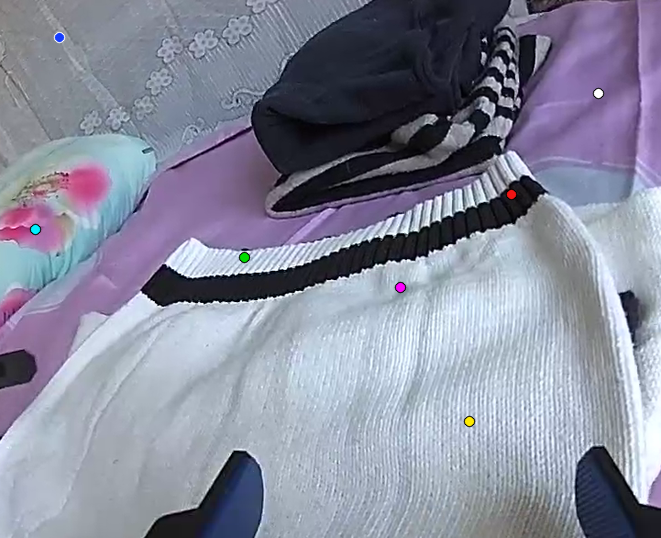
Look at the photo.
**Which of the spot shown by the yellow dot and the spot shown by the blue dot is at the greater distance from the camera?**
The spot shown by the blue dot.

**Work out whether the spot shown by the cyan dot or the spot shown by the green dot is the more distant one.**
The spot shown by the cyan dot.

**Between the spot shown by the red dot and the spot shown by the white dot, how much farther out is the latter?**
About 0.089 m.

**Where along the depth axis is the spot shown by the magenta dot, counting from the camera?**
About 0.240 m.

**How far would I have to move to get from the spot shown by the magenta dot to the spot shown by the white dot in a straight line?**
About 0.224 m.

